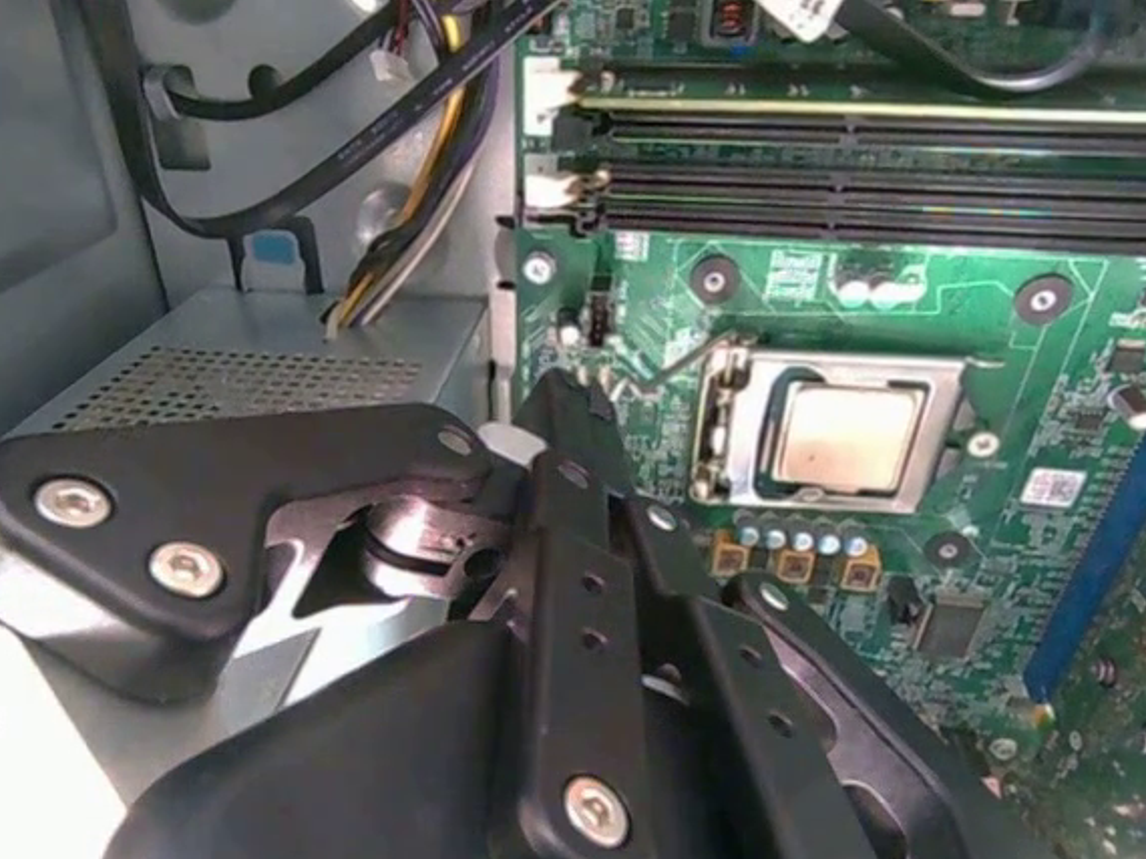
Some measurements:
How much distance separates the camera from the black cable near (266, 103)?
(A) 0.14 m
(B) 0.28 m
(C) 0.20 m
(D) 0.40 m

(C) 0.20 m

